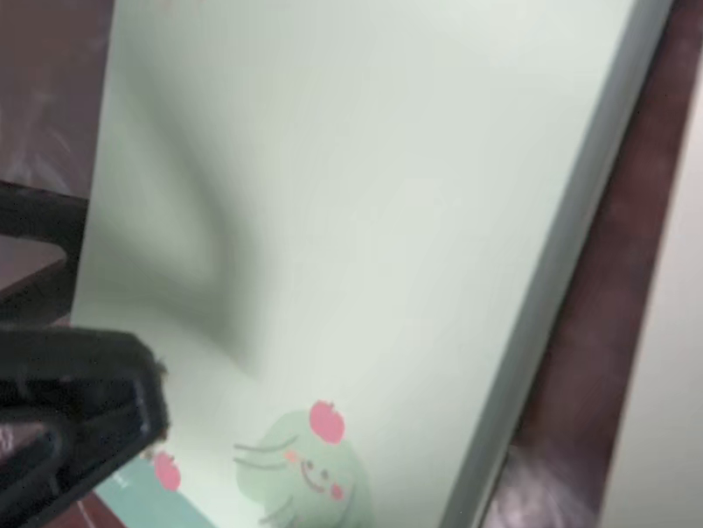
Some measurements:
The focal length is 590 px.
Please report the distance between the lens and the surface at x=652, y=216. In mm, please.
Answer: 77 mm
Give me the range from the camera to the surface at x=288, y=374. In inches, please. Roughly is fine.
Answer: 4 in
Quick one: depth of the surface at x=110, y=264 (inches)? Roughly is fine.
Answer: 5 in
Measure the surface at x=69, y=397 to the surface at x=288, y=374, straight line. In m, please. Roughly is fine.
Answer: 0.03 m
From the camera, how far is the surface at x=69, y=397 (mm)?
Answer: 80 mm
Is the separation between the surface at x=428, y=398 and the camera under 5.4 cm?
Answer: no
